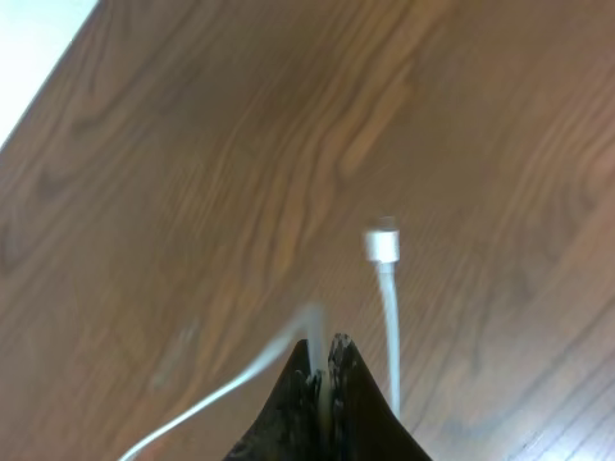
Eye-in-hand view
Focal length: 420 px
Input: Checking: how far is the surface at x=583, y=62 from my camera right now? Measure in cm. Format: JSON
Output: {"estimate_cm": 34.2}
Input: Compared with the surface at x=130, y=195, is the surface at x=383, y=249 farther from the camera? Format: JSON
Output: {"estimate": false}
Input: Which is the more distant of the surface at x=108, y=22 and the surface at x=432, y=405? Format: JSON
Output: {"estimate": "surface at x=108, y=22"}
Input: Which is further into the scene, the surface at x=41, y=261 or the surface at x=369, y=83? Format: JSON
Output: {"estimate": "surface at x=41, y=261"}
